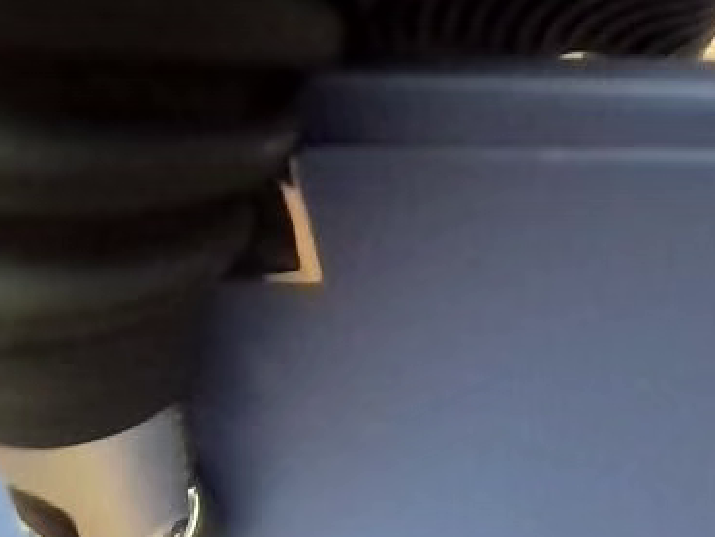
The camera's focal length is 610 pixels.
Estimate the camera's range to the spot at pixel x=287, y=268. No need to be exact. Roughly 7 centimetres
Give an estimate of the distance between the spot at pixel x=400, y=280 and the spot at pixel x=510, y=136. No need to be exact. Roughly 2 centimetres
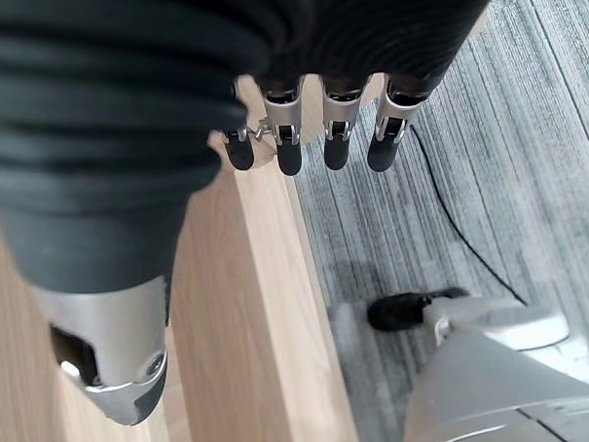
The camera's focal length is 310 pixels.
Estimate the camera's range to the spot at pixel x=154, y=302. No need to be exact. Roughly 7 centimetres
Give an estimate of the distance between the spot at pixel x=454, y=261 and the spot at pixel x=517, y=218. No need to be exact. Roughly 13 centimetres
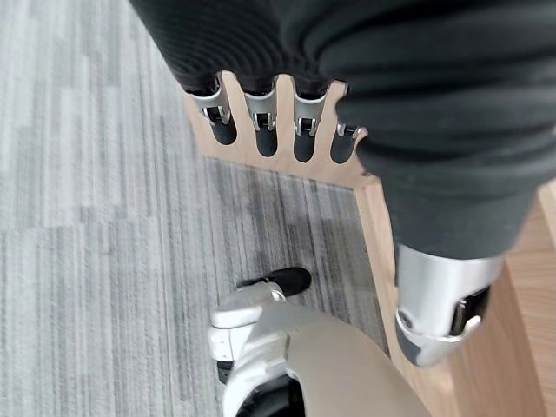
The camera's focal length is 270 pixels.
Estimate the camera's range to the spot at pixel x=8, y=215. No need to be exact. Roughly 60 centimetres
Give an estimate of the distance between the spot at pixel x=149, y=28 and the spot at pixel x=56, y=145. No need to be exact. Roughly 78 centimetres
